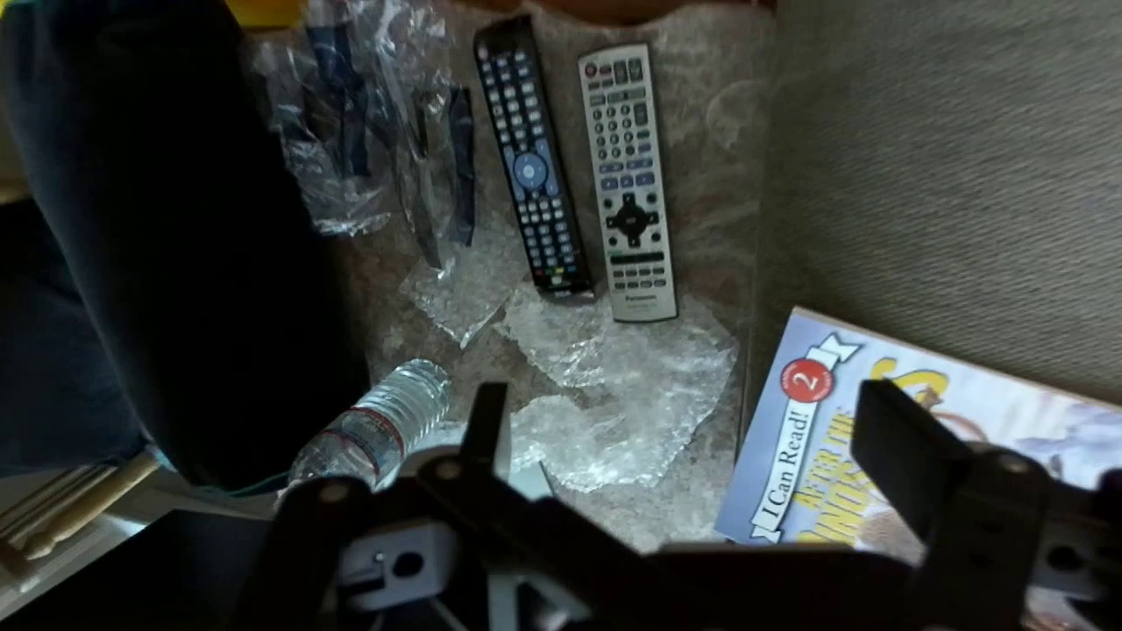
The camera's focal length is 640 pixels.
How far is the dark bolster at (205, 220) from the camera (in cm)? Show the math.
True size: about 17.7 cm
Edge pixels: (73, 275), (297, 183)
Apparent size = sqrt((297 - 73)^2 + (275 - 183)^2) = 242 px
Depth = focal length * true size / apparent size = 640 * 17.7 / 242 = 46.8 cm
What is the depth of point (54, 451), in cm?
90.7
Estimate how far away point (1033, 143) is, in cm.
26.1
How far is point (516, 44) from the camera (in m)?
0.446
